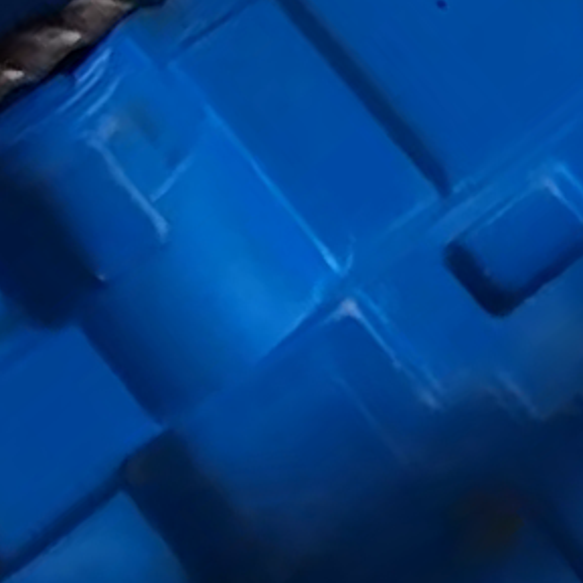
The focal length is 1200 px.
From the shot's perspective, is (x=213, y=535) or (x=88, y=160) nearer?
(x=213, y=535)

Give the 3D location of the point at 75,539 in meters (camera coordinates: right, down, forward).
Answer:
(-0.060, 0.069, 0.333)

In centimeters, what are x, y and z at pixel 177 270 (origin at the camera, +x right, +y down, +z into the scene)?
(-3.6, -0.7, 37.6)

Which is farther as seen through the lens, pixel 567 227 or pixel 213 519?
pixel 567 227

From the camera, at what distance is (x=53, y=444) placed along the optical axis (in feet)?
1.16

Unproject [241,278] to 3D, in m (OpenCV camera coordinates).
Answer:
(-0.015, -0.004, 0.371)

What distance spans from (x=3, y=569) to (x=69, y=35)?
0.16 meters

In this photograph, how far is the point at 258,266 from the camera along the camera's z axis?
1.201 ft

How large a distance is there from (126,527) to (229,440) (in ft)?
0.14

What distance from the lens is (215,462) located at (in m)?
0.36

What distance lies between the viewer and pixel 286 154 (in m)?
0.36

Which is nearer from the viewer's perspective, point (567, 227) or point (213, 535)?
point (213, 535)

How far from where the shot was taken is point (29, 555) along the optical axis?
33.5 centimetres

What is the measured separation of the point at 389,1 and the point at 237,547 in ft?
0.57

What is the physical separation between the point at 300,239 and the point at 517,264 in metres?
0.08

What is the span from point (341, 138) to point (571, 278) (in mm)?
86

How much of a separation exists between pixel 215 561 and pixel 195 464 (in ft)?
0.10

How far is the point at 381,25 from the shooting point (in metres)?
0.38

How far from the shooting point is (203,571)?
345mm

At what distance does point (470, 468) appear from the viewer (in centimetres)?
36.5

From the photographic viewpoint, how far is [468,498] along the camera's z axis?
36.1 centimetres
